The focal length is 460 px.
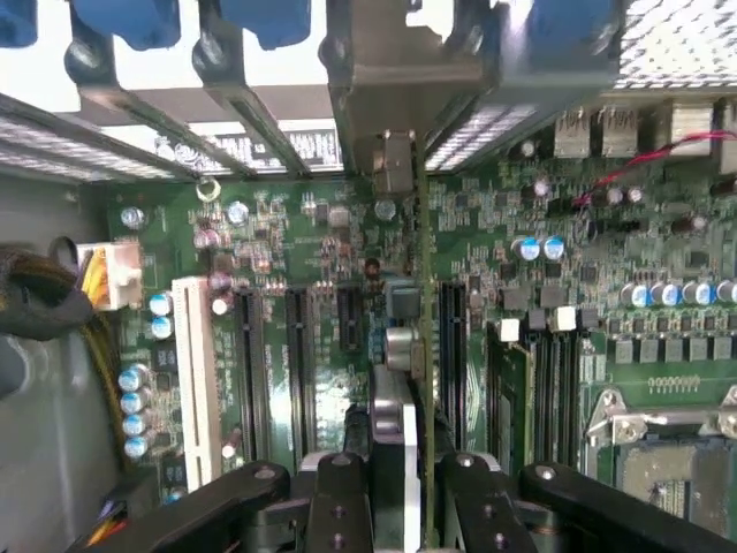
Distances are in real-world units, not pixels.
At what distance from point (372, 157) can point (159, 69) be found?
3.18 inches

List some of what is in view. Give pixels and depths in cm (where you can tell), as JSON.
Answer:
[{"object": "gpu", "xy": [422, 322]}, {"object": "green motherboard", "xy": [310, 230], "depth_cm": 18.1}]

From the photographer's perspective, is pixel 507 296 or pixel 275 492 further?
pixel 507 296

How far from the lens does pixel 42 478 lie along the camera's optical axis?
0.149 meters

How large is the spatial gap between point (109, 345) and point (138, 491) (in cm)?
5.8

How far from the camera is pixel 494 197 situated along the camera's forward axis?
0.182 meters

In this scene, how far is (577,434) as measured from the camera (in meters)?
0.188

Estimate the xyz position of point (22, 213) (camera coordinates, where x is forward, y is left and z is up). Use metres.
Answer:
(0.143, 0.110, 0.022)

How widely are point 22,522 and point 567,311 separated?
19.5 centimetres

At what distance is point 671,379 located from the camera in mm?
190

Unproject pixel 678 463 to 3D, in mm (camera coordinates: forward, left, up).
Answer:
(192, -133, -78)

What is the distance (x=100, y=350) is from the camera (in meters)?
0.175

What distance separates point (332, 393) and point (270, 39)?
5.74 inches

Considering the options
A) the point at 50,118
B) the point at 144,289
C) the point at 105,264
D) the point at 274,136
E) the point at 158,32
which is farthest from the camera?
the point at 144,289

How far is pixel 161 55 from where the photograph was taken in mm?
70

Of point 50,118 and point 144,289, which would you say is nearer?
point 50,118

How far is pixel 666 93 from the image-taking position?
0.475 ft

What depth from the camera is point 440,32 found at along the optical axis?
0.072m
